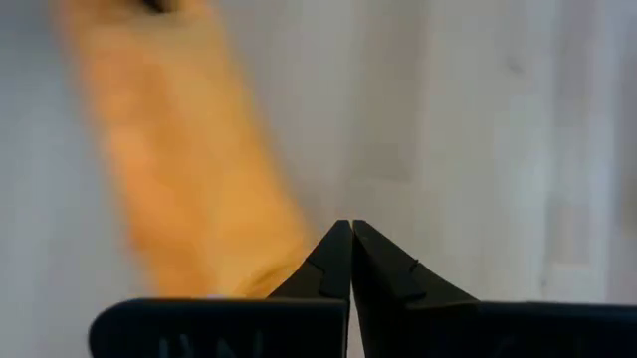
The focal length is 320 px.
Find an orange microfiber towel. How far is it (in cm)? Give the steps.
Location: (220, 235)
Endpoints: (112, 169), (252, 110)
Apparent size = √((252 - 112)² + (169 - 110)²) = 152 px
Actual size ≈ 8.7 cm
Distance from the camera = focal length · actual size / apparent size = 320 · 8.7 / 152 = 18.3 cm
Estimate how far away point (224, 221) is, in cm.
18.8
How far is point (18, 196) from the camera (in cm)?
17.8
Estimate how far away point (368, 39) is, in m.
0.203
